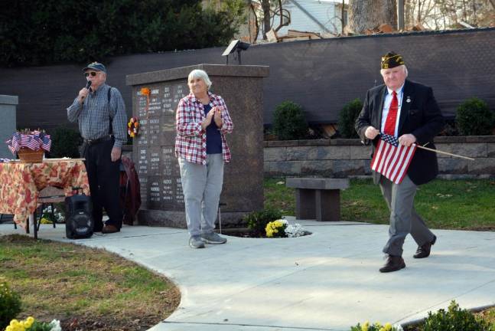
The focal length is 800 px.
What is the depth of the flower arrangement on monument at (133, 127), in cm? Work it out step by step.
Edge pixels: (133, 117), (134, 137)
Actual size ≈ 29.2 cm
Size in the image = sqrt((134 - 133)^2 + (137 - 117)^2) = 20 px
Depth = focal length * actual size / size in the image = 800 * 29.2 / 20 = 1168.0 cm
